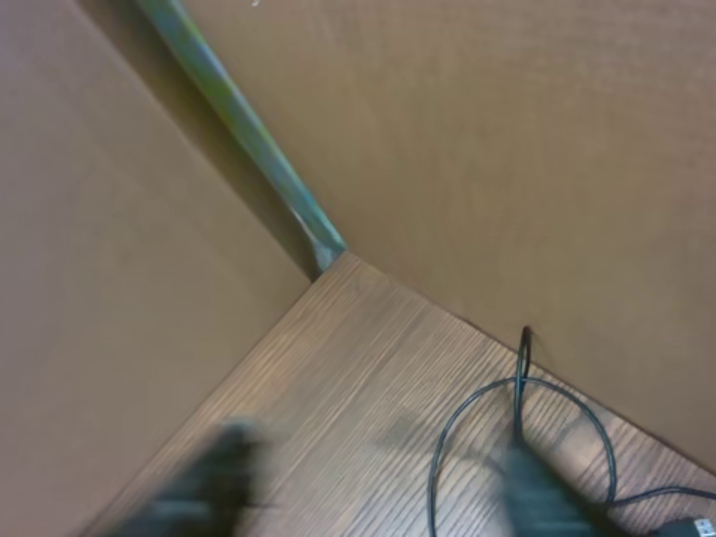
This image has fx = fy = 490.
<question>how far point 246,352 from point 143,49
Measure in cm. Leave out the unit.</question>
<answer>39.4</answer>
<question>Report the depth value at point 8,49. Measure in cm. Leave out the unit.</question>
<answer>37.7</answer>
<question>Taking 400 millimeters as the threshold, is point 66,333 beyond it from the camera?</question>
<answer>yes</answer>
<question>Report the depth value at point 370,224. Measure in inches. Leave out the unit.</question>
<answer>21.5</answer>
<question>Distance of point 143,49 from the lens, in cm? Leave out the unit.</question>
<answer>43.7</answer>
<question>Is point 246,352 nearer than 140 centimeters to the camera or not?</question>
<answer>yes</answer>
